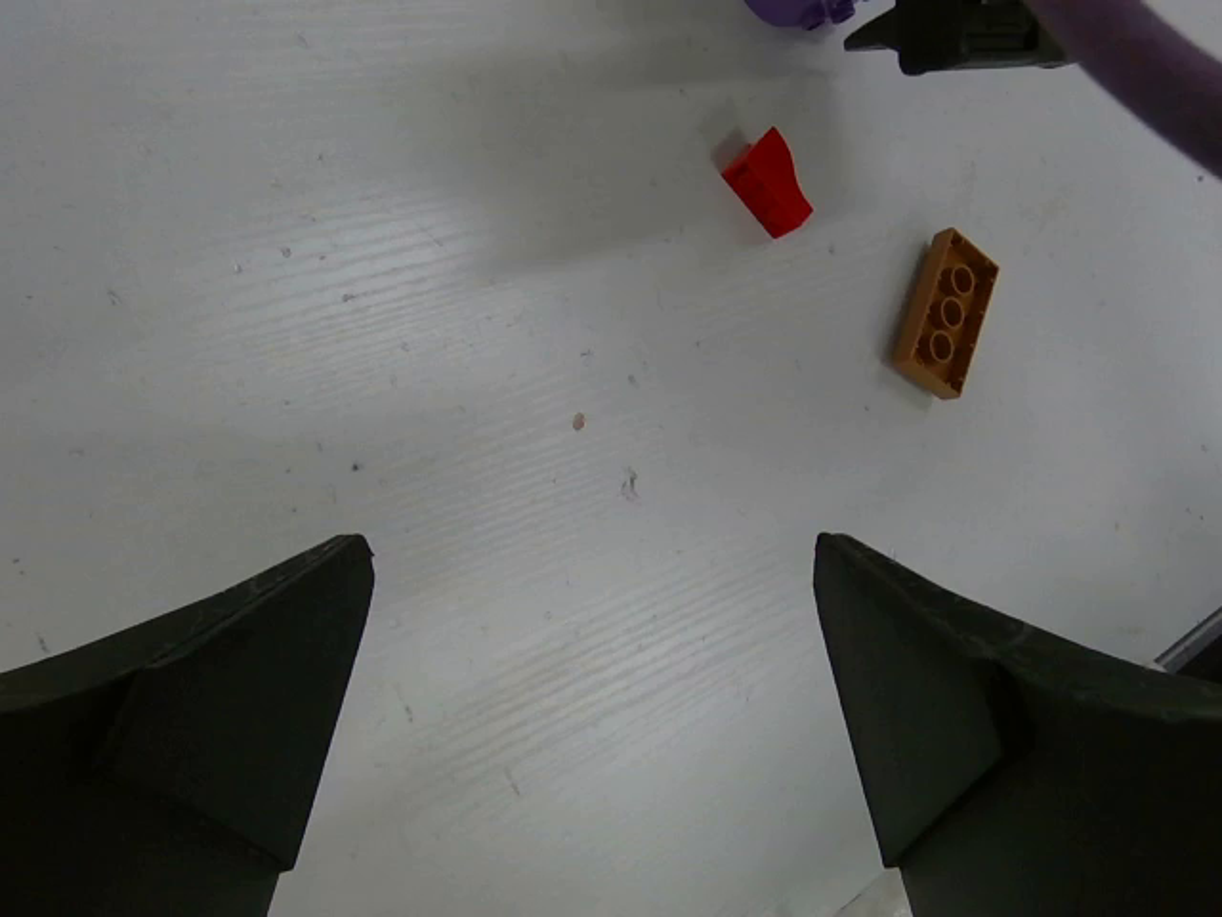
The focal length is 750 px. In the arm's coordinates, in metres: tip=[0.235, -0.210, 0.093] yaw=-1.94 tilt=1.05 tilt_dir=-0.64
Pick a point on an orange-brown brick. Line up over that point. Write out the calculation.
Orange-brown brick: at (942, 312)
Where the gripper would land: (479, 548)
Gap right in the image ≈ 0.184 m
Gap up in the image ≈ 0.092 m
Image right, in the arm's axes = (cos(yaw), sin(yaw)) = (cos(-1.94), sin(-1.94)) = (-0.361, -0.933)
Image up, in the arm's axes = (-sin(yaw), cos(yaw)) = (0.933, -0.361)
Move = gap right × image right + gap up × image up = 0.184 × (-0.361, -0.933) + 0.092 × (0.933, -0.361) = (0.019, -0.205) m
New position = tip + move = (0.235, -0.210) + (0.019, -0.205) = (0.254, -0.415) m
Distance to move = √(0.019² + (-0.205)²) = 0.206 m
Lined up already (within 0.02 m)? 0.206 ≥ 0.02, so no
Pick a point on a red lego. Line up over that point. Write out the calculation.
Red lego: at (768, 184)
Where the gripper would land: (479, 548)
Gap right in the image ≈ 0.097 m
Gap up in the image ≈ 0.126 m
Image right, in the arm's axes = (cos(yaw), sin(yaw)) = (cos(-1.94), sin(-1.94)) = (-0.361, -0.933)
Image up, in the arm's axes = (-sin(yaw), cos(yaw)) = (0.933, -0.361)
Move = gap right × image right + gap up × image up = 0.097 × (-0.361, -0.933) + 0.126 × (0.933, -0.361) = (0.083, -0.136) m
New position = tip + move = (0.235, -0.210) + (0.083, -0.136) = (0.318, -0.346) m
Distance to move = √(0.083² + (-0.136)²) = 0.159 m
Lined up already (within 0.02 m)? 0.159 ≥ 0.02, so no
